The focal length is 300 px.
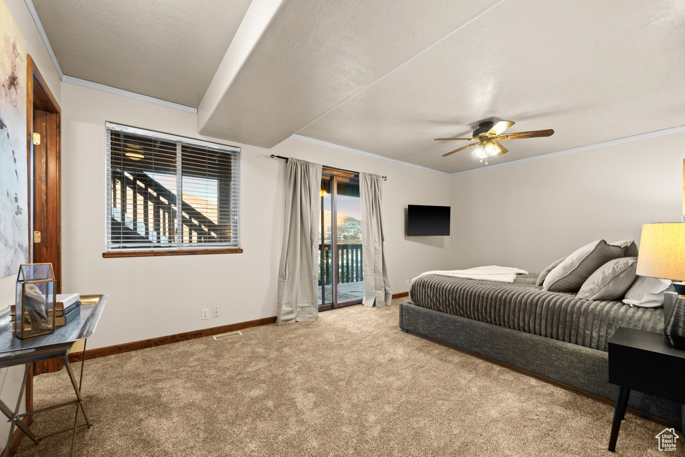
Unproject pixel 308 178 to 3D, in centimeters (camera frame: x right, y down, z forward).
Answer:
(-47, -68, 412)

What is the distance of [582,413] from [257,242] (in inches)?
132

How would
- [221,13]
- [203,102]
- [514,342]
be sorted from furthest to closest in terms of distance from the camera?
[203,102] > [514,342] > [221,13]

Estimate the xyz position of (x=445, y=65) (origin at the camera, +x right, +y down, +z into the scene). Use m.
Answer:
(0.83, -1.32, 2.43)

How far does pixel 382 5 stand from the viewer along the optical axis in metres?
1.50

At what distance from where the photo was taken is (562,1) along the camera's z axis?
1.75 meters

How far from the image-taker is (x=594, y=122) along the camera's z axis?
3.59 m

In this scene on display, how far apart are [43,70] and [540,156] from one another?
20.1 ft

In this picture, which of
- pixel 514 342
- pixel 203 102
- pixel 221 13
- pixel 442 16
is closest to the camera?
pixel 442 16

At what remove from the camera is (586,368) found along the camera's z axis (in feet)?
6.79

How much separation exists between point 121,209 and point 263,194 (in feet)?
4.85

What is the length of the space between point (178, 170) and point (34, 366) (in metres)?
2.05

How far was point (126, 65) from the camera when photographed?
249 centimetres

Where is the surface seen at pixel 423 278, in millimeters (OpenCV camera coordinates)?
(924, 570, 3422)

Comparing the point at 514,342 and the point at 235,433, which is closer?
the point at 235,433

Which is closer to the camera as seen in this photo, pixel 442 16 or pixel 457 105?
pixel 442 16

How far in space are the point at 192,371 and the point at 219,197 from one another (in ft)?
6.19

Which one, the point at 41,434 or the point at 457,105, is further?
the point at 457,105

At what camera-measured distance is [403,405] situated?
6.60 ft

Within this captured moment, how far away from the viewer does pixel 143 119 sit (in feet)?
10.00

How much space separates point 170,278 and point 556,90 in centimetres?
424

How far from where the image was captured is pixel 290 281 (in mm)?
3977

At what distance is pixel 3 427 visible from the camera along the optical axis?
1.44 m
